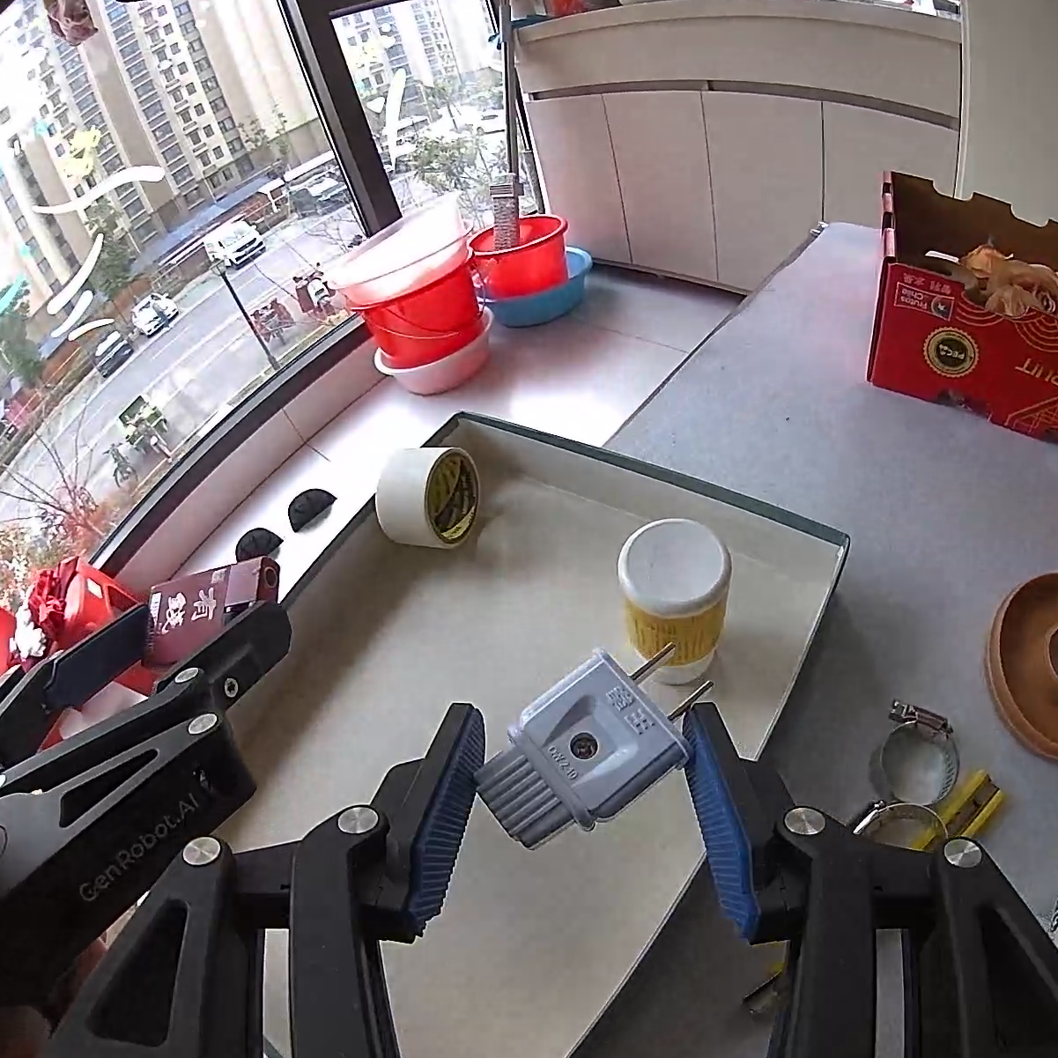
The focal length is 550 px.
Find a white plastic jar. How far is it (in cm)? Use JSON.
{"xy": [673, 565], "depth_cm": 16.2}
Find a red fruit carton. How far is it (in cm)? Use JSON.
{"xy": [1030, 374], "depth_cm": 21.8}
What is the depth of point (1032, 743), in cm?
15.4
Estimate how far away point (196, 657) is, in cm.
11.3
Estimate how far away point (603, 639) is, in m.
0.222
